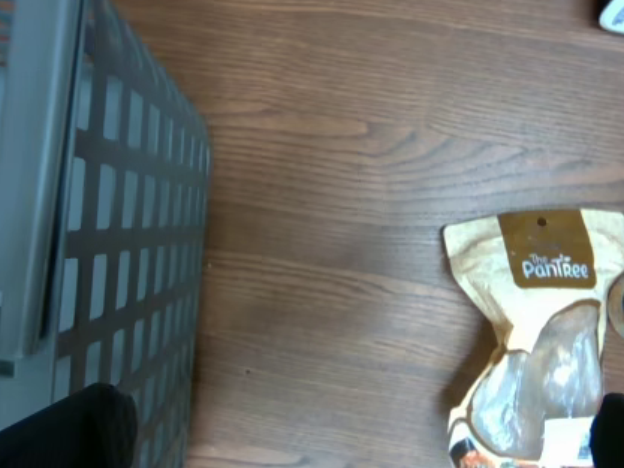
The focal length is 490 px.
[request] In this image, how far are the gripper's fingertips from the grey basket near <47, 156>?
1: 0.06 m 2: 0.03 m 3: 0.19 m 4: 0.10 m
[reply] 4
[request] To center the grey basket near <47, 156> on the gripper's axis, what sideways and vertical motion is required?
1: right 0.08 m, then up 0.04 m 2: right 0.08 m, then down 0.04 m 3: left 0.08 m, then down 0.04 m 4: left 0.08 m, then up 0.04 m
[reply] 4
